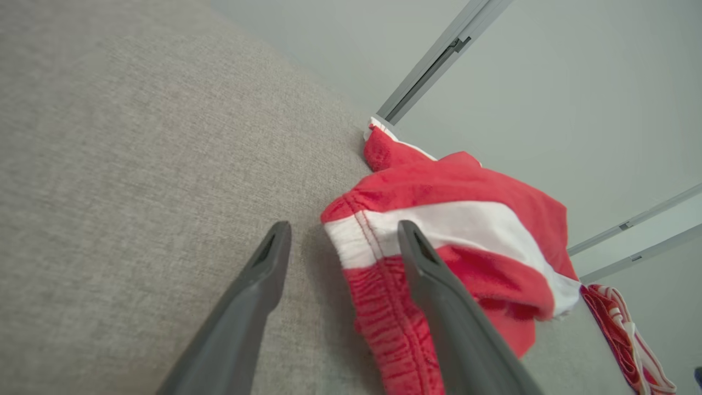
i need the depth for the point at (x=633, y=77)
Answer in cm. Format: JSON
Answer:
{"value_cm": 56.5}
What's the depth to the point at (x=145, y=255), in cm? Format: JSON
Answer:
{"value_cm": 8.9}
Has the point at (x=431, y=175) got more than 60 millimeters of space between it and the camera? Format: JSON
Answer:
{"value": true}
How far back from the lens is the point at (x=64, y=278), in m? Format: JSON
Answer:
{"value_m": 0.073}
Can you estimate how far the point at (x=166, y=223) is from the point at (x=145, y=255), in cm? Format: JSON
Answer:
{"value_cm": 1.4}
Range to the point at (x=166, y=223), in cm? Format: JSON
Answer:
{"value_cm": 9.9}
